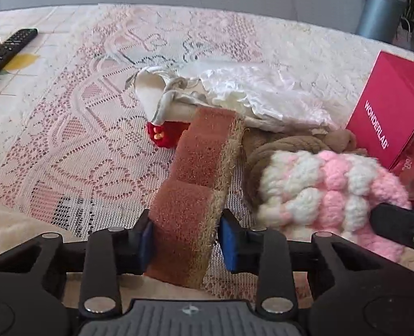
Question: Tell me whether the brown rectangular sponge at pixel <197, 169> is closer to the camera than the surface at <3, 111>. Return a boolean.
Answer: True

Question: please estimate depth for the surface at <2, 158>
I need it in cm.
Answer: Estimated at 26.1 cm.

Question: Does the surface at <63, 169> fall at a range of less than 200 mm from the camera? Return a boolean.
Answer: False

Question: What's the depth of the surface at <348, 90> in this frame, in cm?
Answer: The surface at <348, 90> sits about 41.3 cm away.

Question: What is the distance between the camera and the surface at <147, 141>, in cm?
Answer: Roughly 30.1 cm from the viewpoint.

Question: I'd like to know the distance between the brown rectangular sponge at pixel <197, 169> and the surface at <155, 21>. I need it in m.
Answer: Straight line: 0.429 m.

